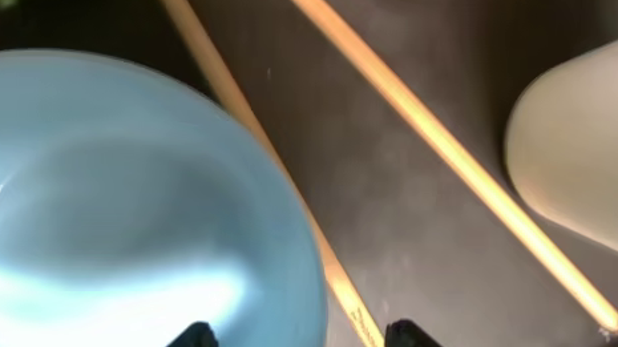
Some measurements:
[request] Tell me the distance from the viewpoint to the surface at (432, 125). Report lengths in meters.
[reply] About 0.151m from the camera.
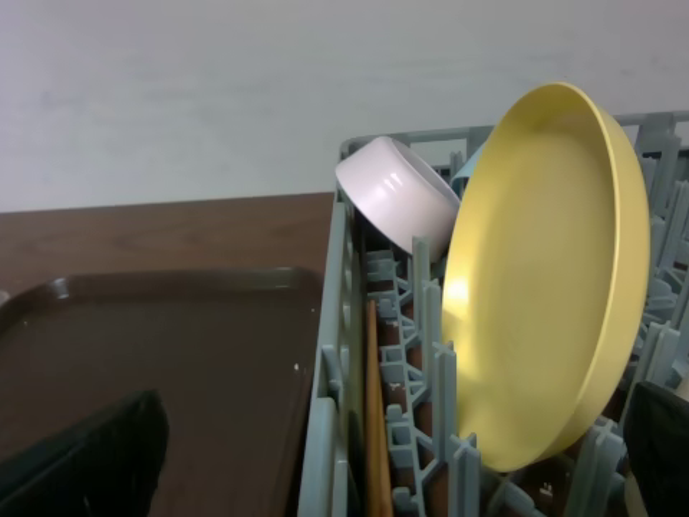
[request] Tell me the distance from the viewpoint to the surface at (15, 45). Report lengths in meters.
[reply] About 0.560m from the camera.
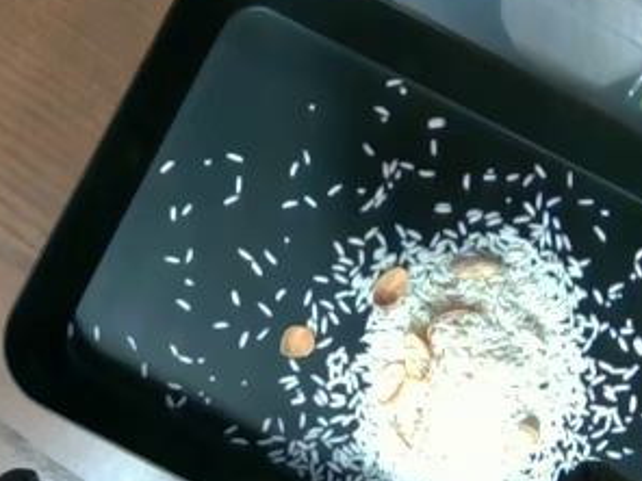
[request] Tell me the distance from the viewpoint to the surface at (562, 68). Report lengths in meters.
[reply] About 0.275m from the camera.
